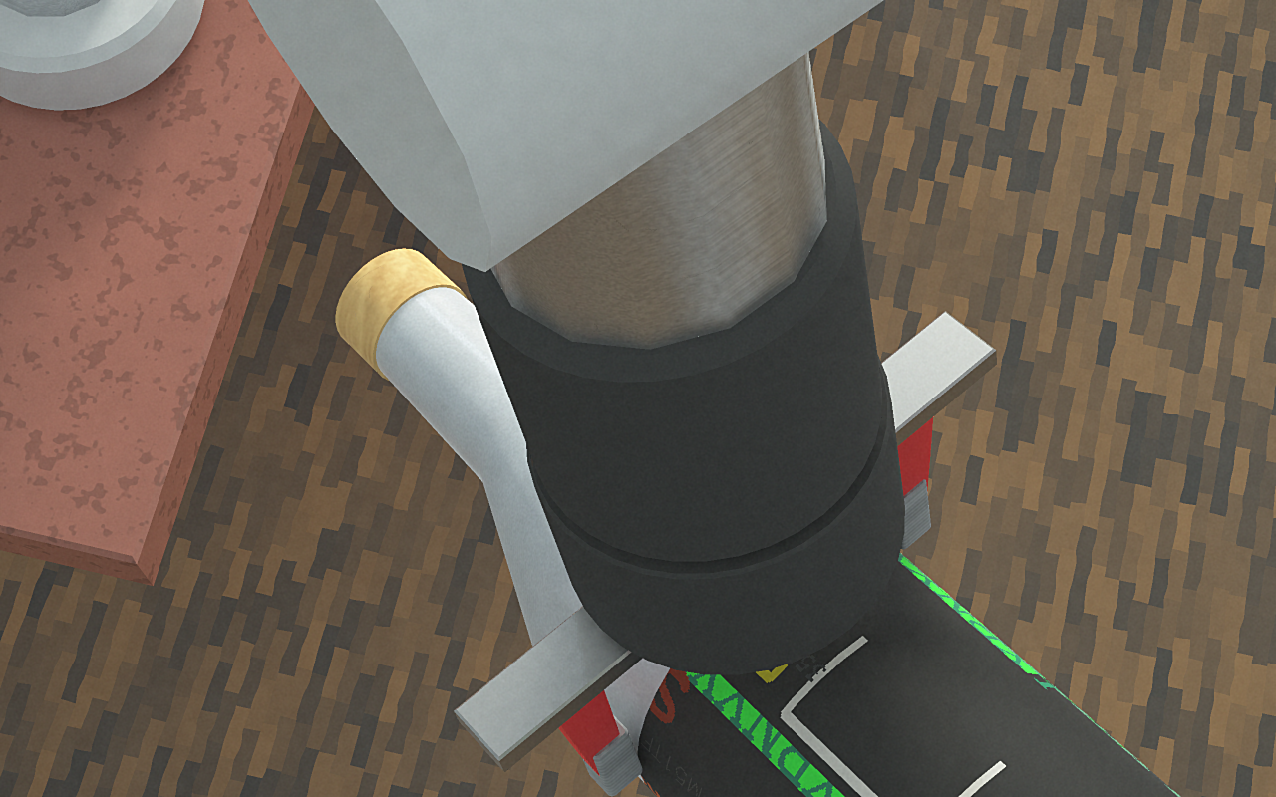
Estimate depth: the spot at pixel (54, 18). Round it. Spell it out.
Seventy-eight centimetres
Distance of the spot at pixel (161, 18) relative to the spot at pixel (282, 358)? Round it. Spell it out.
Seventy-four centimetres
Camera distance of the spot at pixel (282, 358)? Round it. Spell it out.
One hundred fifty-one centimetres
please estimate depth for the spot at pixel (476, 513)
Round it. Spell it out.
One hundred forty-seven centimetres
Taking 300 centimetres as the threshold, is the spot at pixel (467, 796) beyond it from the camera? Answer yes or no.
No
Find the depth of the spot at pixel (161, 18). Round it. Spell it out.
Seventy-eight centimetres
